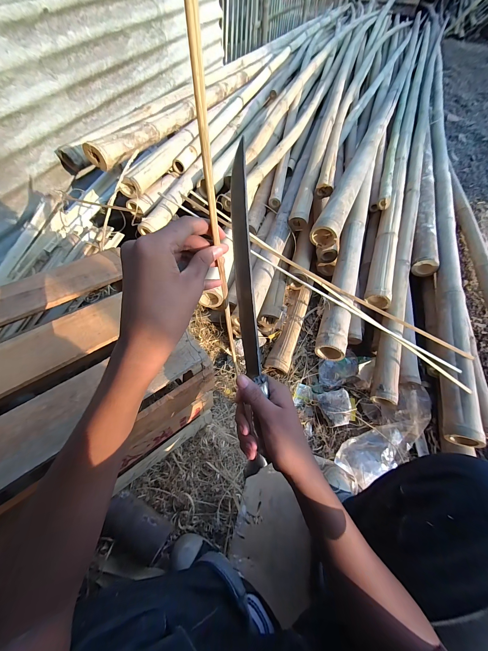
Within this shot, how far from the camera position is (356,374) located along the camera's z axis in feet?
2.60

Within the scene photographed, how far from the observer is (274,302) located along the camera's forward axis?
78.8 centimetres

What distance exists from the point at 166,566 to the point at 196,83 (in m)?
0.79

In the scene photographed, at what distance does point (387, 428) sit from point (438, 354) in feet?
0.93

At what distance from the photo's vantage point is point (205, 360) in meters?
0.37

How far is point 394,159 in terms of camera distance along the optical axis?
1.22 meters

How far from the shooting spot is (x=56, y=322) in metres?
0.37

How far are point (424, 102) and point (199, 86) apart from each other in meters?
2.53

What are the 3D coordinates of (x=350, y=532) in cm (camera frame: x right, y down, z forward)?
(12.2, 23.7, 26.1)

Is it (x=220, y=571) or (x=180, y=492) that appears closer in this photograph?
(x=220, y=571)

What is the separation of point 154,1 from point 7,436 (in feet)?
5.21

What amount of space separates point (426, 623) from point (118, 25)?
1.70 m

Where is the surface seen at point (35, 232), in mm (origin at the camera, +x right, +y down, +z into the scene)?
(-618, -274, 676)

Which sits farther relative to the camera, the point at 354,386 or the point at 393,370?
the point at 354,386

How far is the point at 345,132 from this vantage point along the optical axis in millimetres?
1254

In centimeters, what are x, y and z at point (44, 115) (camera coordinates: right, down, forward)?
(-64.9, -68.3, 74.2)

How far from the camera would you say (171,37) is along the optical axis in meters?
1.04

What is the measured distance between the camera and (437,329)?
0.76m

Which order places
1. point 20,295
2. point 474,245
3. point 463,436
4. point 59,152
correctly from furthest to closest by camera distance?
point 474,245
point 59,152
point 463,436
point 20,295

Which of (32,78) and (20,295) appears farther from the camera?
(32,78)

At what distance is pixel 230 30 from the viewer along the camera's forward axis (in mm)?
1685

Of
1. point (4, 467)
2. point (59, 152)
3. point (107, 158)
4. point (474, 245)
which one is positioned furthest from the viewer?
point (474, 245)

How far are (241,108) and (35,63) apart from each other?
0.77m
